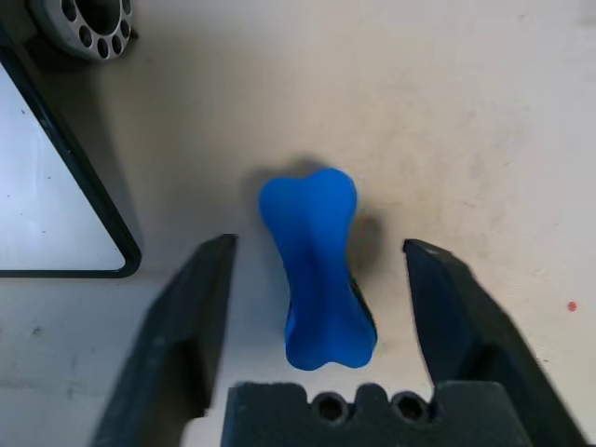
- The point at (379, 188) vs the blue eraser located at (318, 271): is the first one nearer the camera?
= no
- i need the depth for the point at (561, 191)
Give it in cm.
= 13.2
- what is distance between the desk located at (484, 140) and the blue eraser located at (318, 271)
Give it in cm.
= 7.9
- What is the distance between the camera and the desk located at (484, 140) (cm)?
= 13.4
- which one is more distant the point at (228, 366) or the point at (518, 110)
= point at (228, 366)
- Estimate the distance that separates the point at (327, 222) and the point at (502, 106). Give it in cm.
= 7.9
